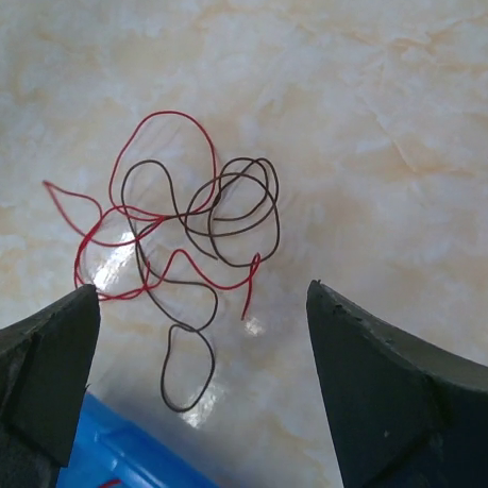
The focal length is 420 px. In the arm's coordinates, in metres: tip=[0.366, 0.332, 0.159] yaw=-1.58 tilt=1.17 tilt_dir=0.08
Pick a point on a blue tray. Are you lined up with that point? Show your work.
Blue tray: at (112, 448)
Going straight down, the gripper lands at: (246, 323)
Gap right in the picture ≈ -0.070 m
Gap up in the picture ≈ -0.071 m
Picture right, in the arm's axes = (cos(yaw), sin(yaw)) = (cos(-1.58), sin(-1.58)) = (-0.009, -1.000)
Picture up, in the arm's axes = (-sin(yaw), cos(yaw)) = (1.000, -0.009)
Move = gap right * picture right + gap up * picture up = -0.070 * (-0.009, -1.000) + (-0.071) * (1.000, -0.009) = (-0.070, 0.071) m
Goal = tip + move = (0.366, 0.332) + (-0.070, 0.071) = (0.296, 0.403) m
Distance to move = sqrt((-0.070)^2 + 0.071^2) = 0.100 m
Lined up (within 0.02 m)? 0.100 >= 0.02, so no
